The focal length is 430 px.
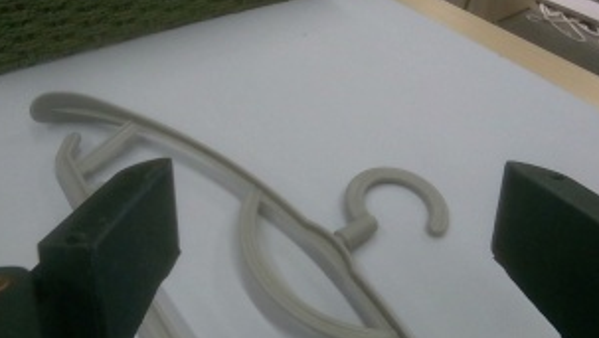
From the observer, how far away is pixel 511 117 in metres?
0.346

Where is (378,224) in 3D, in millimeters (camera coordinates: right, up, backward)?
(47, -32, -256)

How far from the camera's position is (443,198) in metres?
0.276

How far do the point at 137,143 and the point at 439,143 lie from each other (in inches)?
8.54

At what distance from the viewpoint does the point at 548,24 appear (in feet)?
6.470

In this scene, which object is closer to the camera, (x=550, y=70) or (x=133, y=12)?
(x=133, y=12)

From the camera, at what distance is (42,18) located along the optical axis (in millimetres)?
334

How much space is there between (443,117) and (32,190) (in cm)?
29.4

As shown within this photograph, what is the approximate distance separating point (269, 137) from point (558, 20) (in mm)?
2205

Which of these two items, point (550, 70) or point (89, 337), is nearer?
point (89, 337)

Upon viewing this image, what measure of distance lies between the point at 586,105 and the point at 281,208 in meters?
0.290

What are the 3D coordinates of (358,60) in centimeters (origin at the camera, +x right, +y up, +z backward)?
(5.4, 10.0, -39.1)

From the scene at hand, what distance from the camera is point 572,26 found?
6.485ft

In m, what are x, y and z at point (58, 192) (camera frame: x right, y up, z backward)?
(-0.148, -0.014, -0.262)

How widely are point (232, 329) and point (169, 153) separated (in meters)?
0.133

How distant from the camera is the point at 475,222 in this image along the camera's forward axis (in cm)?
26.9

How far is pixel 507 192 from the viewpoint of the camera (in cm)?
9.7

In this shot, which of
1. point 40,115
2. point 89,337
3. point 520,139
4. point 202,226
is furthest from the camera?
point 520,139

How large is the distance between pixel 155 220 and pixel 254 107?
25.3cm

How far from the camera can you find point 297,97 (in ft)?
1.131

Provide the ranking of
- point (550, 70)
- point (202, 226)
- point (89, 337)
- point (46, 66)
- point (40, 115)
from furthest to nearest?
point (550, 70)
point (46, 66)
point (40, 115)
point (202, 226)
point (89, 337)

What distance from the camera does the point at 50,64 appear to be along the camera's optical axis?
0.355 meters

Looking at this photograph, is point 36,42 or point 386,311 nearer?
point 386,311
